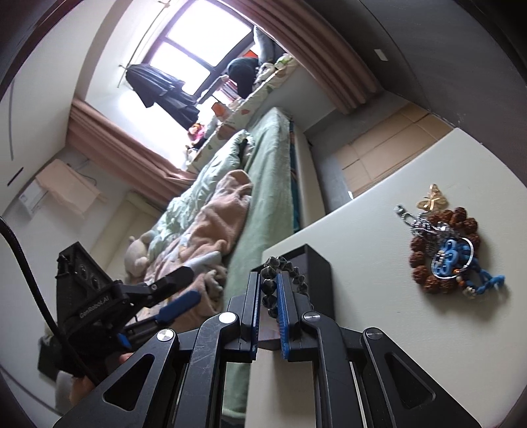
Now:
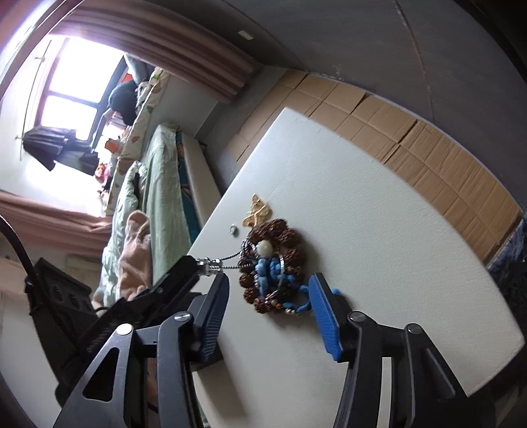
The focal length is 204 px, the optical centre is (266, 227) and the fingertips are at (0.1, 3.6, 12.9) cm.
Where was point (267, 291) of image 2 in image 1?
[454, 266]
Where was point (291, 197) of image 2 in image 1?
[469, 196]
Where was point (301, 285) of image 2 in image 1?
[481, 269]
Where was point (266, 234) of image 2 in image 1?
[448, 219]
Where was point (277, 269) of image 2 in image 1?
[465, 249]
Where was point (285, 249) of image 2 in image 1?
[465, 235]
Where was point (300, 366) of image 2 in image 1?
[443, 348]
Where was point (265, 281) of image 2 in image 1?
[456, 256]
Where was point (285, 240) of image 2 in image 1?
[470, 227]
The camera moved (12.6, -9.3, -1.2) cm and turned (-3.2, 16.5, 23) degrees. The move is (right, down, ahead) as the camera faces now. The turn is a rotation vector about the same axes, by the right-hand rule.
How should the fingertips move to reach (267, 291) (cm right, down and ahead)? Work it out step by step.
In image 1: (454, 266)
Lens distortion: too large to triangulate
Depth: about 17.6 cm
Right of the camera: about 0.1 cm
Down from the camera: about 5.7 cm
Offset = (right, down, depth) - fingertips = (0.1, 5.7, 17.6) - (0.1, 3.6, 12.9) = (0.0, 2.1, 4.7) cm
If I closed now, would that point be between the fingertips? no
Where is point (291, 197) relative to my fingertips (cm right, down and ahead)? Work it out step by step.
In image 1: (469, 196)
Lens distortion: too large to triangulate
Depth: about 21.0 cm
Right of the camera = (x - centre x) * depth / focal length = (291 - 266) * 21.0 / 204 = 2.6 cm
Down from the camera = (y - centre y) * depth / focal length = (197 - 227) * 21.0 / 204 = -3.1 cm
Offset = (right, down, depth) - fingertips = (2.6, -3.1, 21.0) - (0.1, 3.6, 12.9) = (2.5, -6.7, 8.1) cm
If I closed now, would that point be between the fingertips? no
